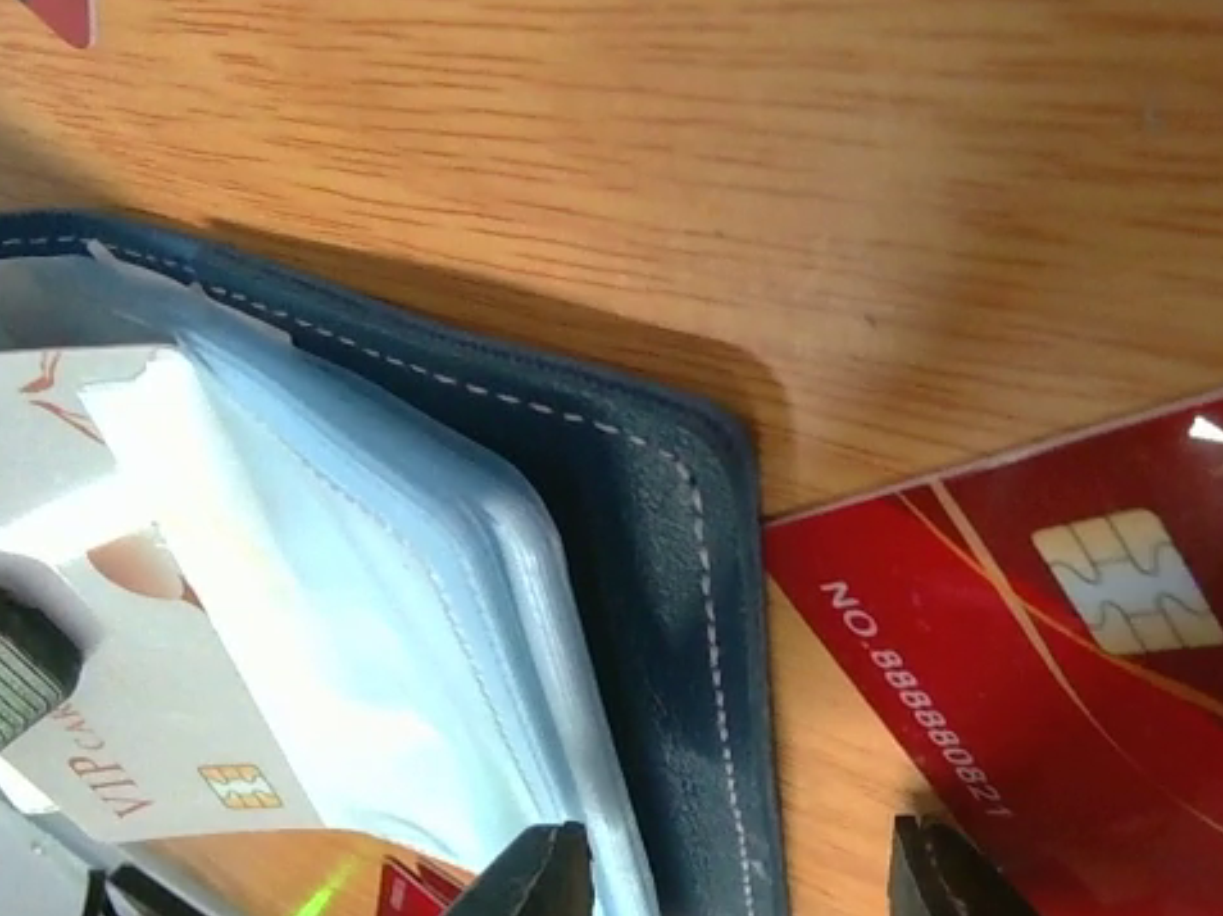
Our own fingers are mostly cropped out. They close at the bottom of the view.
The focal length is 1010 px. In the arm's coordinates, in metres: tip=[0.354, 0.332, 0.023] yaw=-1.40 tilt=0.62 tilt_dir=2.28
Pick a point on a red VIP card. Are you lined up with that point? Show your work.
Red VIP card: pixel (1211, 655)
Going straight down, the gripper lands at: (776, 820)
Error right in the image ~ 0.028 m
Error up in the image ~ 0.040 m
Image right, in the arm's axes = (cos(yaw), sin(yaw)) = (cos(-1.40), sin(-1.40)) = (0.170, -0.985)
Image up, in the arm's axes = (-sin(yaw), cos(yaw)) = (0.985, 0.170)
Move = error right * image right + error up * image up = 0.028 * (0.170, -0.985) + 0.040 * (0.985, 0.170) = (0.044, -0.021) m
Target = tip + move = (0.354, 0.332) + (0.044, -0.021) = (0.398, 0.311) m
Length of the move = sqrt(0.044**2 + (-0.021)**2) = 0.049 m
Lined up (within 0.02 m)? 0.049 >= 0.02, so no
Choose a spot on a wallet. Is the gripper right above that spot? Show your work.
Wallet: pixel (642, 473)
Going straight down, the gripper lands at: (776, 820)
Error right in the image ~ -0.012 m
Error up in the image ~ 0.040 m
Image right, in the arm's axes = (cos(yaw), sin(yaw)) = (cos(-1.40), sin(-1.40)) = (0.170, -0.985)
Image up, in the arm's axes = (-sin(yaw), cos(yaw)) = (0.985, 0.170)
Move = error right * image right + error up * image up = -0.012 * (0.170, -0.985) + 0.040 * (0.985, 0.170) = (0.037, 0.019) m
Target = tip + move = (0.354, 0.332) + (0.037, 0.019) = (0.391, 0.351) m
Length of the move = sqrt(0.037**2 + 0.019**2) = 0.042 m
Lined up (within 0.02 m)? 0.042 >= 0.02, so no
